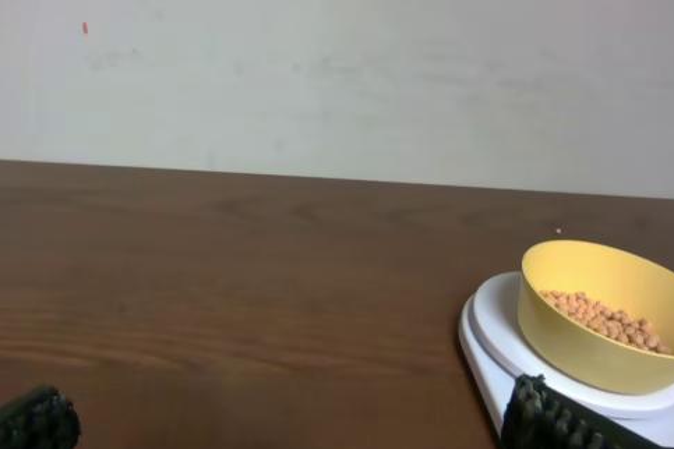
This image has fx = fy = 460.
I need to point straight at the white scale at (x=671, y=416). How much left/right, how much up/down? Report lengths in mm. right by 237 and down by 143
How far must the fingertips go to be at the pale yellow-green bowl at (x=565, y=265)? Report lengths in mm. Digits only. 322
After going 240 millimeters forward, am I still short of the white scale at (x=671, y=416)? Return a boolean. false
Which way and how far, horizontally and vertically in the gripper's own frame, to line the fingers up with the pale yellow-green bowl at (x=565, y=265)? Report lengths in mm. right by 207 and down by 87
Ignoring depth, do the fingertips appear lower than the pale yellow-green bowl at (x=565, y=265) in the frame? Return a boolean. true
